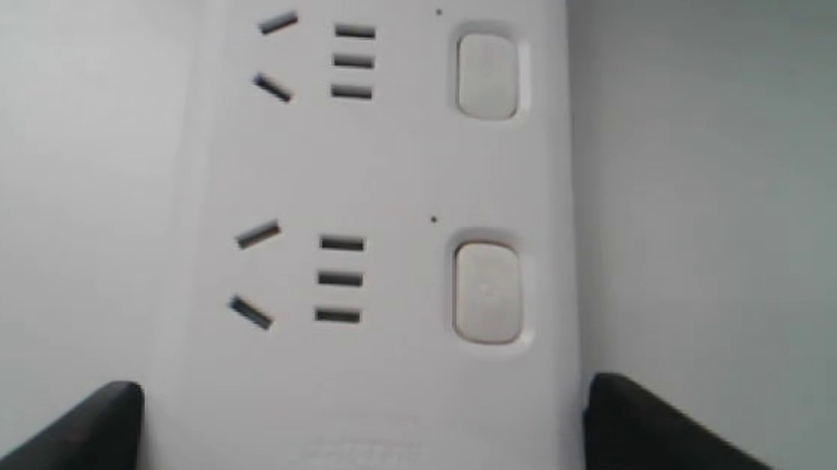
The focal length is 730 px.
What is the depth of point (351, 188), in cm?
12.2
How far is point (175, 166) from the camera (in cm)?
15.5
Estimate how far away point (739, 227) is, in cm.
16.0
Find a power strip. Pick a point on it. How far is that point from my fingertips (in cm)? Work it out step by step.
Where the fingertips would meet: at (367, 460), depth ≈ 12.0 cm
Power strip: at (361, 446), depth ≈ 11.0 cm
Forward = object depth - fingertip depth = 11.0 - 12.0 = -1.0 cm
Right of the fingertips ≈ -0.1 cm
Down from the fingertips ≈ -0.5 cm
Straight-line distance = √(forward² + right² + down²) = √((-1.0)² + (-0.1)² + (-0.5)²) = 1.1 cm
